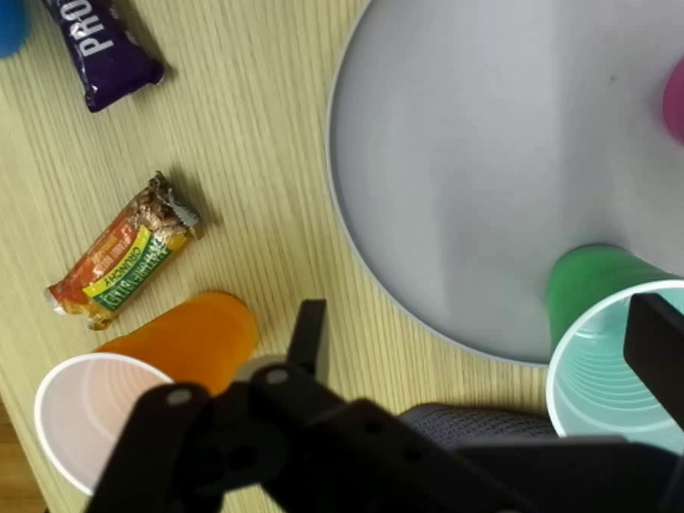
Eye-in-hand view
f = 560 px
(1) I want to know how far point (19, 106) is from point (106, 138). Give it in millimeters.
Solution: 60 mm
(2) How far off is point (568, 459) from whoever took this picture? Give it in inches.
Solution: 4 in
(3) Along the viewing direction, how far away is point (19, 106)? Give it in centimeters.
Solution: 37 cm
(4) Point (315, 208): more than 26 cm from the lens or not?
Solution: Yes
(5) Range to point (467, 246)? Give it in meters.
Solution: 0.33 m
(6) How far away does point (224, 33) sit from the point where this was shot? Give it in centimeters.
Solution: 33 cm
